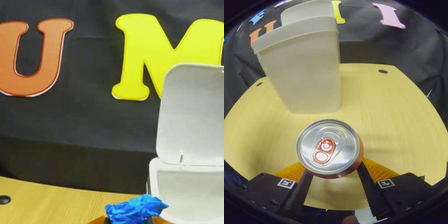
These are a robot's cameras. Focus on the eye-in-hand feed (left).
Which lies at a shorter distance from the camera: the white bin near x=220, y=207 or the spot at x=61, y=92?
Depth-wise, of the white bin near x=220, y=207 and the spot at x=61, y=92, the nearer is the white bin near x=220, y=207.
Which is closer to where the photo was taken from, the spot at x=23, y=98 or the spot at x=95, y=213?
Between the spot at x=23, y=98 and the spot at x=95, y=213, the one closer to the camera is the spot at x=95, y=213.
What distance separates the spot at x=156, y=95 from the camera?
The depth of the spot at x=156, y=95 is 0.675 metres.
The spot at x=89, y=188 is less than 0.5 metres from camera, true?
no
At what distance from the camera does the spot at x=207, y=6 appear?
Relative to the camera, the spot at x=207, y=6 sits at a depth of 0.631 metres.
Length of the straight line joining the spot at x=61, y=92 and the white bin near x=220, y=207?
The 3D distance between the spot at x=61, y=92 and the white bin near x=220, y=207 comes to 0.575 metres.
